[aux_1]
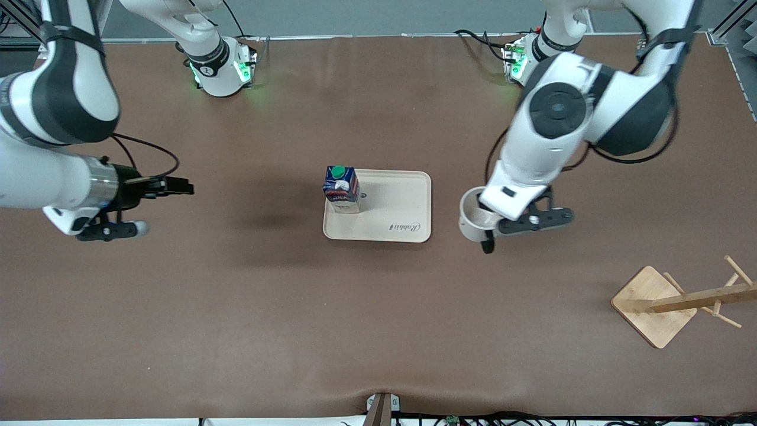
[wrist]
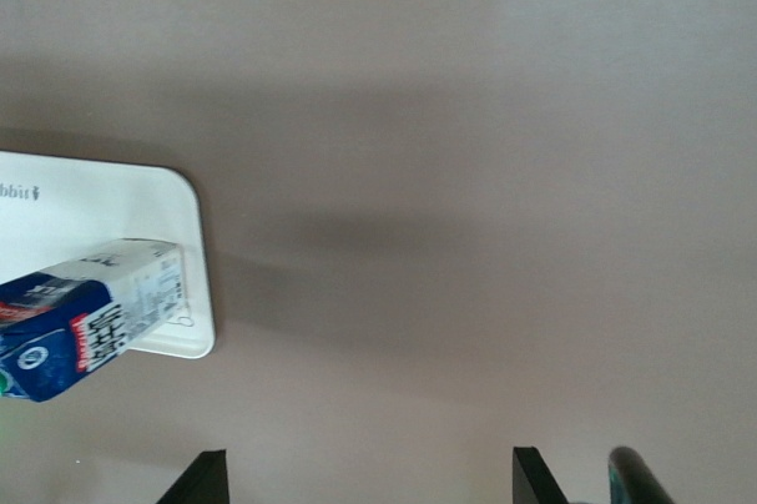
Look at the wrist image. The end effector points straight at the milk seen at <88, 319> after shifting 24 cm to the left and 0 cm up.
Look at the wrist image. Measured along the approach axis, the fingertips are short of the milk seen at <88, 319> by 22 cm.
